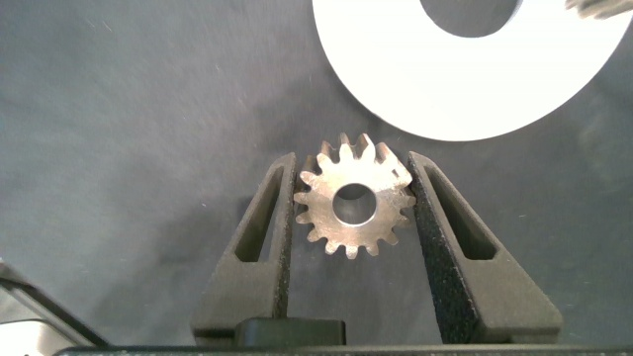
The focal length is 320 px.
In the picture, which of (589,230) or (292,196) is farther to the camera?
(589,230)

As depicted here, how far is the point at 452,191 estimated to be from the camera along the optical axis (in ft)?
0.315

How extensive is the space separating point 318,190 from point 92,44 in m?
0.141

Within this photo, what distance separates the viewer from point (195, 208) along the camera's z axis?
16.9cm

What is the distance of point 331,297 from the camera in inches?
6.97

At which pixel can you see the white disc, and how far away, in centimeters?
[434, 84], 14.5 centimeters

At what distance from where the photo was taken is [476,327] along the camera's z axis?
0.209 ft

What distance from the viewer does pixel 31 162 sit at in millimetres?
169

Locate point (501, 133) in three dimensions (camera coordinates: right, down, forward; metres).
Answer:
(0.088, -0.022, 0.155)

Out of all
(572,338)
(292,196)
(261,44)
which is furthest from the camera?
(572,338)

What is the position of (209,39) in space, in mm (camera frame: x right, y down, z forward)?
(-53, -67, 152)

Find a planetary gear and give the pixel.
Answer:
[353,205]

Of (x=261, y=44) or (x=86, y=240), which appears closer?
(x=261, y=44)

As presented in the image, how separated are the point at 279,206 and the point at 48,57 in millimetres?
155

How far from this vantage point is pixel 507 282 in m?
0.069

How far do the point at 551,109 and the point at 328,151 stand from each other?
111mm

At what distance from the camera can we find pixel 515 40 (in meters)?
0.141

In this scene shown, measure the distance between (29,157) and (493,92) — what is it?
0.773ft

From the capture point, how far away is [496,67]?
0.471ft
